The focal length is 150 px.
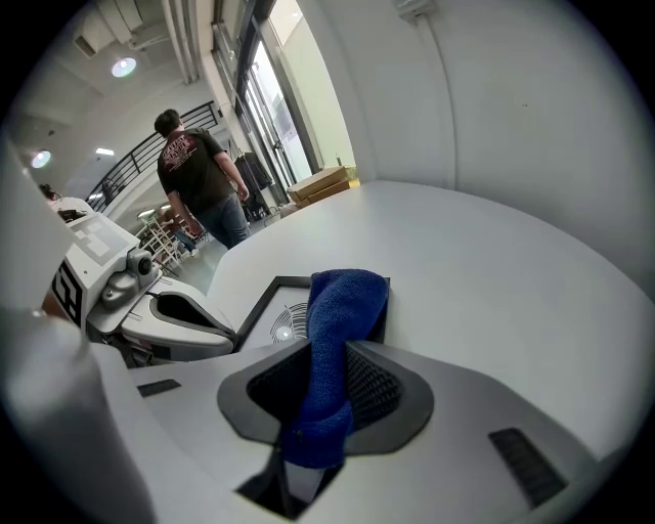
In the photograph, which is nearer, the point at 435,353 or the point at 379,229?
the point at 435,353

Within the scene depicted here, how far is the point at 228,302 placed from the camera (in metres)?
0.222

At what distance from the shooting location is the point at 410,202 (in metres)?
0.299

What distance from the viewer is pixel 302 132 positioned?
1148 millimetres

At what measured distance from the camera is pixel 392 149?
41.2 centimetres

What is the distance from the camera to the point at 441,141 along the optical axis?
0.910ft

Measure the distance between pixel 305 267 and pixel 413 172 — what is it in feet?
1.460

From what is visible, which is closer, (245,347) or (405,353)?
(405,353)

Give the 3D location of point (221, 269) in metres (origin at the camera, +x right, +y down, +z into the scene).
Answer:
(-0.264, 0.016, 0.339)

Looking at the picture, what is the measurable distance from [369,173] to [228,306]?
60.1 cm

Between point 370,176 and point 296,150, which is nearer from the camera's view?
point 370,176

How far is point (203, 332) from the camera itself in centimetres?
11.2

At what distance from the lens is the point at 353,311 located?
107 millimetres

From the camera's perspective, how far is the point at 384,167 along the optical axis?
0.480 meters

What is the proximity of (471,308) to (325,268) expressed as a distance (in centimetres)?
16.9

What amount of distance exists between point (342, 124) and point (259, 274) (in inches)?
44.45

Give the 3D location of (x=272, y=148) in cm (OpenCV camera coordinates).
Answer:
(-76.7, -157.4, 178.7)

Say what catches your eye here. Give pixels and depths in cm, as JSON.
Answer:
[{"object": "blue cloth", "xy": [343, 307], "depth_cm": 10.8}]
